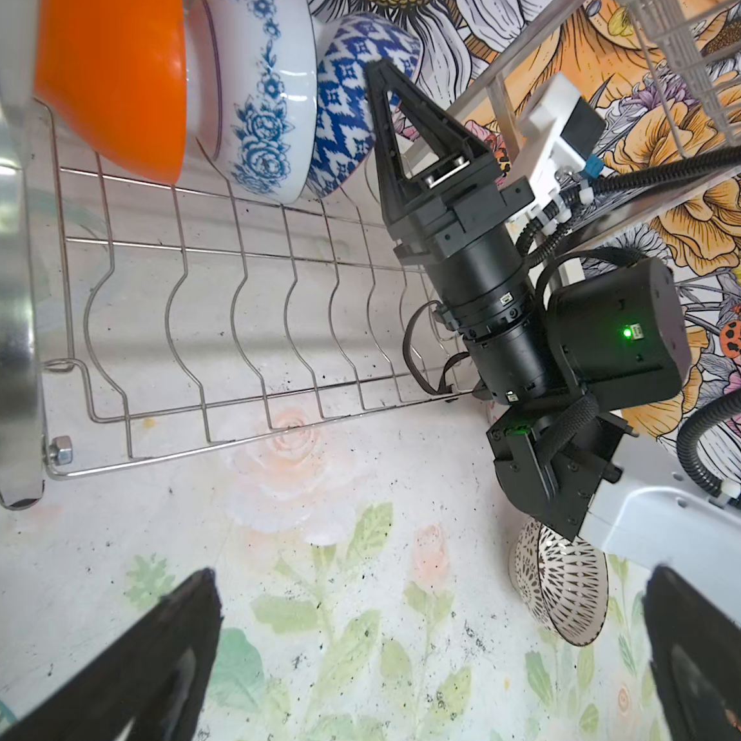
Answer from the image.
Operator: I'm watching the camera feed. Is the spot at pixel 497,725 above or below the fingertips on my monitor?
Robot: below
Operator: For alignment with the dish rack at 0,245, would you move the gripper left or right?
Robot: left
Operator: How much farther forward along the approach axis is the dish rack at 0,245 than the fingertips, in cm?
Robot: 5.2 centimetres
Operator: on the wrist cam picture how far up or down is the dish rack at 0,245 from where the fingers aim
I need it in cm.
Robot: up: 6.0 centimetres
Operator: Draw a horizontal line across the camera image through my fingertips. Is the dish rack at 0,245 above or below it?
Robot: above
